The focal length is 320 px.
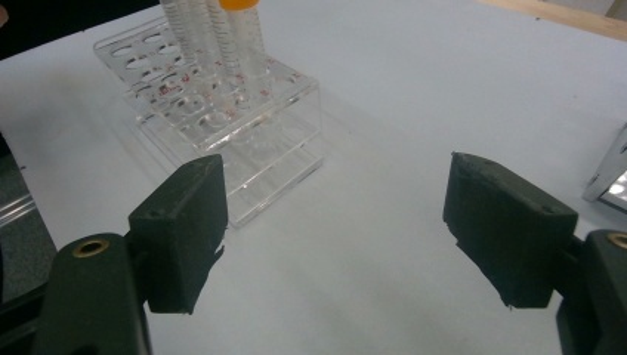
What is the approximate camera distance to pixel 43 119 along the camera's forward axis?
0.29 m

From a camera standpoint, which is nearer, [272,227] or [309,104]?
[272,227]

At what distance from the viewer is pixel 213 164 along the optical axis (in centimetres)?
9.3

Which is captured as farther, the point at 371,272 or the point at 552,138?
the point at 552,138

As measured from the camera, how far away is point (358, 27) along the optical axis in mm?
373

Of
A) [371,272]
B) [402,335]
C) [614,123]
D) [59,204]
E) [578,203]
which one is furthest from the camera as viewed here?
[614,123]

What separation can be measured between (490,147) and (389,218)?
0.10m

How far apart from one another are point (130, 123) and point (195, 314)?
190 millimetres

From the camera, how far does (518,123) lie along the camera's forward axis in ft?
0.85

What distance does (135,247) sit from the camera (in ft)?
0.23

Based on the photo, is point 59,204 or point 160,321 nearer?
point 160,321

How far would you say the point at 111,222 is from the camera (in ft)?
0.72

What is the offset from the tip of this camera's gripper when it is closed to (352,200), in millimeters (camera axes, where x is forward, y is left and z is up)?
(108, -18, -9)

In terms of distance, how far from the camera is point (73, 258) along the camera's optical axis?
6.3cm

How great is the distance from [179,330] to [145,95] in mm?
139

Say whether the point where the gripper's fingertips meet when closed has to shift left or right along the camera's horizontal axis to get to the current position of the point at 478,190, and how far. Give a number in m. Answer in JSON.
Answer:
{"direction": "right", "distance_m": 0.036}

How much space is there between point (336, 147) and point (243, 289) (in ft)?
0.41

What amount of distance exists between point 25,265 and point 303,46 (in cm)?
102.7

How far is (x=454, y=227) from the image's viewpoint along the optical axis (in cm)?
9.8

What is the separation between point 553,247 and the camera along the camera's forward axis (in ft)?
0.23

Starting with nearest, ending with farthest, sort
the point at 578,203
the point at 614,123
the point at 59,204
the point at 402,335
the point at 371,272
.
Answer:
the point at 402,335 < the point at 371,272 < the point at 578,203 < the point at 59,204 < the point at 614,123

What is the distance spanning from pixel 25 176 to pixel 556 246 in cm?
33.2

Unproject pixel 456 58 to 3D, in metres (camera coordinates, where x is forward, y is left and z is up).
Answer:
(0.323, -0.144, 0.120)

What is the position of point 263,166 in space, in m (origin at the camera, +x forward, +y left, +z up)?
(0.202, 0.031, 0.007)

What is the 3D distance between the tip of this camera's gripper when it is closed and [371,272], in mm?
92

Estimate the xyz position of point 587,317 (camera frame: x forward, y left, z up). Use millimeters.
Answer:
(63, -54, -27)

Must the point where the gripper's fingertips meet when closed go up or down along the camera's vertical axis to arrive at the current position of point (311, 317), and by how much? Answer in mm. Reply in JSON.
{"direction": "down", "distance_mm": 69}
